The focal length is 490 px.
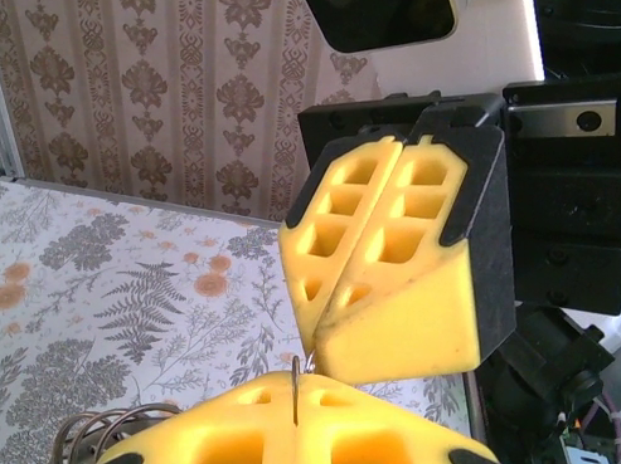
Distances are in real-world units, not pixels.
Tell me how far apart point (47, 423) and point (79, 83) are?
47.9cm

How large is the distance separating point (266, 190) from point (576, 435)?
0.508m

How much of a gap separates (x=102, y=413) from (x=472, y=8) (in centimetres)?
45.5

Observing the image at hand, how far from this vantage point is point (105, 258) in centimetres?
62.7

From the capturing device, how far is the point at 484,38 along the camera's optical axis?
0.143 meters

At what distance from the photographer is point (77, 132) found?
75.2 cm

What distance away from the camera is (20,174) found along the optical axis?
2.633 ft

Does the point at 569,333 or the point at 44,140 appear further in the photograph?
the point at 44,140

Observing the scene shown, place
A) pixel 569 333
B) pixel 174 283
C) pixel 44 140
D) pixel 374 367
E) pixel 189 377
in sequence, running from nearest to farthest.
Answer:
1. pixel 374 367
2. pixel 569 333
3. pixel 189 377
4. pixel 174 283
5. pixel 44 140

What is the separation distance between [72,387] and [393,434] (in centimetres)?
49.5

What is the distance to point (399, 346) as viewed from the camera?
0.111 meters

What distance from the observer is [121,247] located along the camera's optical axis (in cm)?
64.8

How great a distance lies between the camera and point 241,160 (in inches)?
29.32

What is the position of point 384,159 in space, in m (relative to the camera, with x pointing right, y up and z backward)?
(0.020, 0.020, -0.132)

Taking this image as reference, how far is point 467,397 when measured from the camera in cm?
53.1

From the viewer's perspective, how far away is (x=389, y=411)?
0.076 meters

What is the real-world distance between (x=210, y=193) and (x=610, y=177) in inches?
27.57

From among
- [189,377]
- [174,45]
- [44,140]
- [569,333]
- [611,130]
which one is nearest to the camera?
[611,130]

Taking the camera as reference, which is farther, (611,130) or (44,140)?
(44,140)

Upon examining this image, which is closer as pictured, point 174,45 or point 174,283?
point 174,283

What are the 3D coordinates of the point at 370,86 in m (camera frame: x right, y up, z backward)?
(0.080, 0.194, -0.649)

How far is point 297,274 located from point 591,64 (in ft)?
0.547

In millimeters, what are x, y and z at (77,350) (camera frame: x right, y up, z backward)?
(-250, -127, -515)
